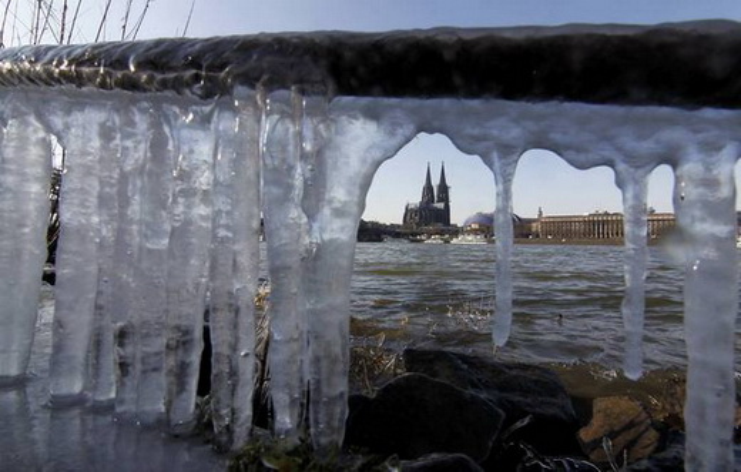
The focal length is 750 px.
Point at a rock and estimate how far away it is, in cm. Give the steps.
Location: (509, 395)
Opposite edges: (406, 350), (576, 429)
Size in pixels = √((576 − 406)² + (429 − 350)²) = 187 px
Real size ≈ 33.7 cm
Distance = focal length × real size ÷ size in pixels = 750 × 33.7 ÷ 187 = 135.2 cm
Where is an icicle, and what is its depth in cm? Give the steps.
Location: (247, 260)
Opposite edges: (241, 445), (250, 94)
Size in pixels = √((250 − 241)² + (445 − 94)²) = 351 px
Real size ≈ 35.1 cm
Distance = focal length × real size ÷ size in pixels = 750 × 35.1 ÷ 351 = 75.0 cm
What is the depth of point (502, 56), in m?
0.607
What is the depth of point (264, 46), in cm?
68.4
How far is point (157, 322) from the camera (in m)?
0.805
